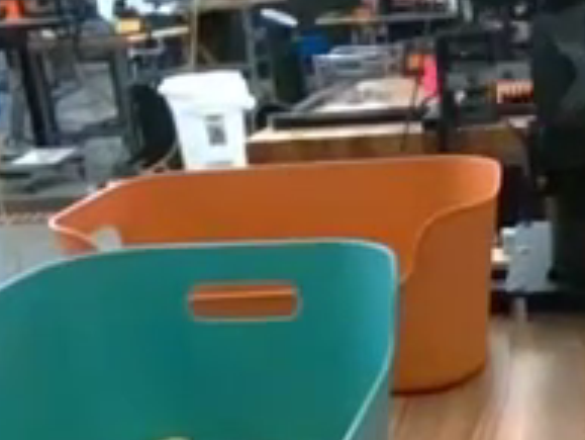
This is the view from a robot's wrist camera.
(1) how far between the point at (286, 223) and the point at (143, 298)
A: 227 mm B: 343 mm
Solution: A
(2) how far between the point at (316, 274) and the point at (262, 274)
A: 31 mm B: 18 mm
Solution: A
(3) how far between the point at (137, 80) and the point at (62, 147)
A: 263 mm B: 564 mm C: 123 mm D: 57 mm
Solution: B
